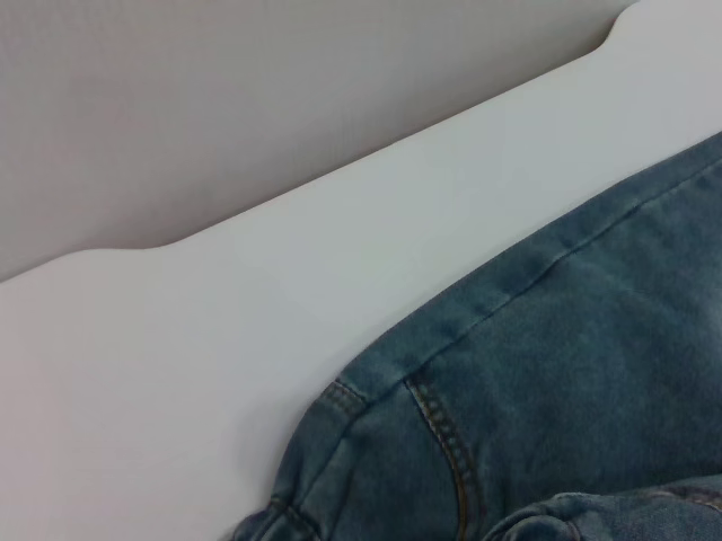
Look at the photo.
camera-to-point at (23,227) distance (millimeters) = 363
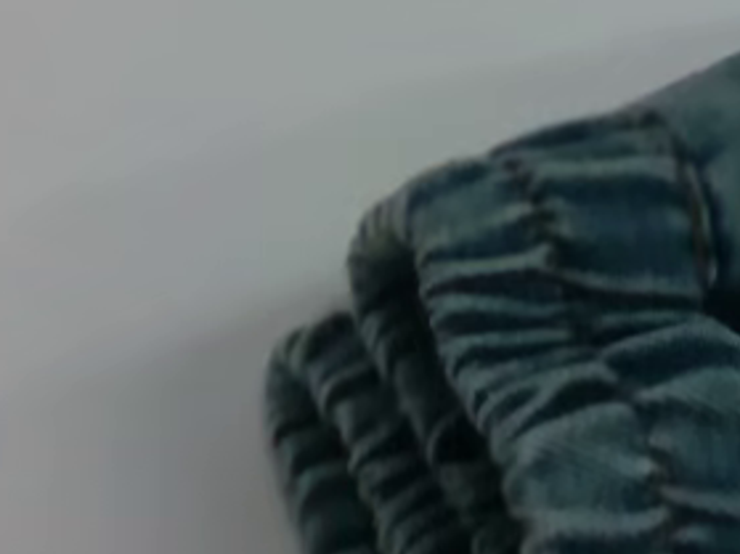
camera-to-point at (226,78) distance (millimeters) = 290
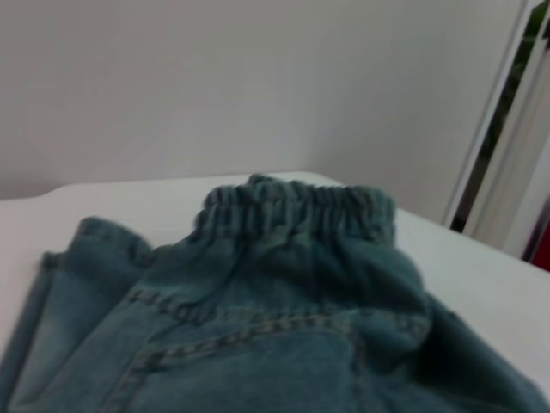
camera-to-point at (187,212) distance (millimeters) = 481
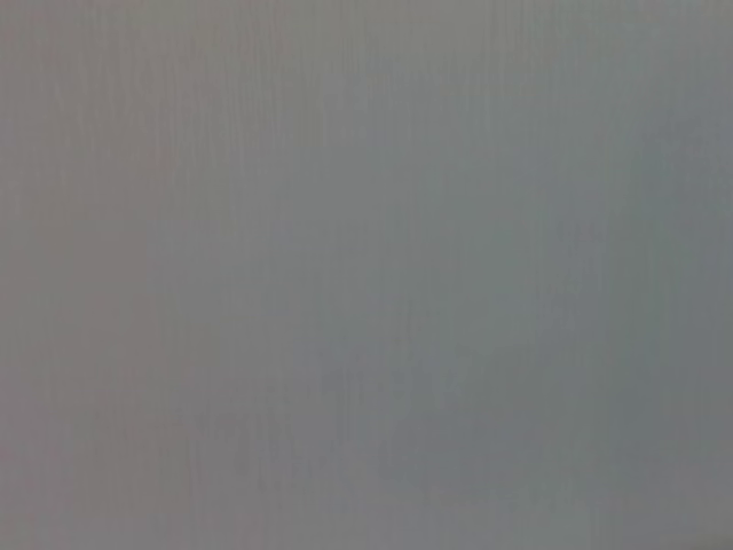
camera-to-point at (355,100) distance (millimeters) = 326
